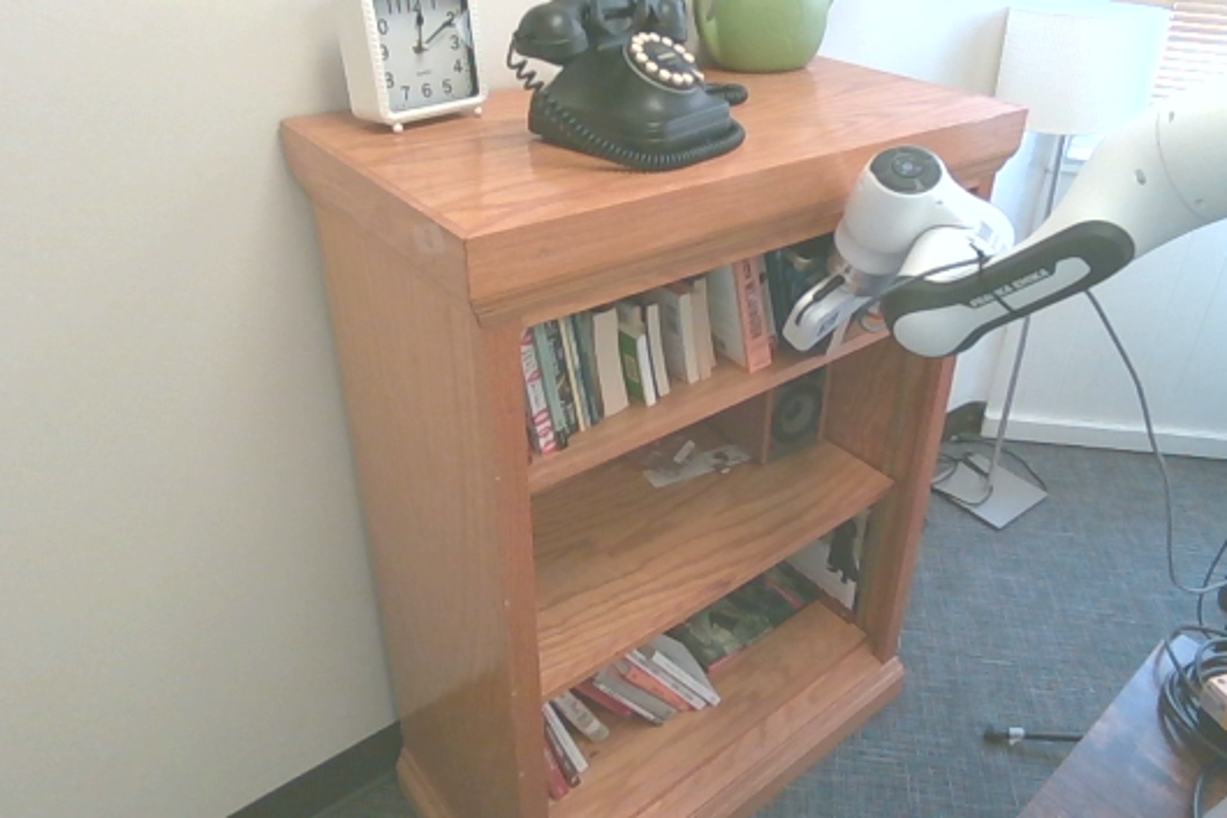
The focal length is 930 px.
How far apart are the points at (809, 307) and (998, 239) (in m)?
0.213
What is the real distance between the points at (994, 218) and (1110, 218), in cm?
18.1
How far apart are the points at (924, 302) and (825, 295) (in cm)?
16.4
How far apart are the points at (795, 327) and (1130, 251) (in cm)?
38.9
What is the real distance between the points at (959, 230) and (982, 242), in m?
0.025
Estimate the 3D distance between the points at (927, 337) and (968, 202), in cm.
14.6
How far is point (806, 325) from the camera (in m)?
1.051
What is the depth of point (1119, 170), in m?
0.758
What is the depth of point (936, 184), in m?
0.910
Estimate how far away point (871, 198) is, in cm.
93.0
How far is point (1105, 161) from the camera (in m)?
0.773
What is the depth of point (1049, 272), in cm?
80.1
